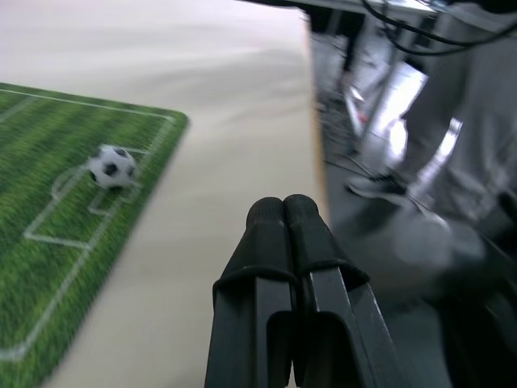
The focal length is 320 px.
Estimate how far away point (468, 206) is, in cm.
109.5
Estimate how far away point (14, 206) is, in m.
0.17
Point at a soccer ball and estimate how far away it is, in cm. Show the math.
Pixel: (111, 166)
Edge pixels: (111, 145), (111, 187)
Span in the image = 187 - 145 = 42 px
Physical span: about 2.4 cm
Depth = focal length * physical span / span in the image = 320 * 2.4 / 42 = 18.3 cm
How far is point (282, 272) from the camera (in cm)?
6.4
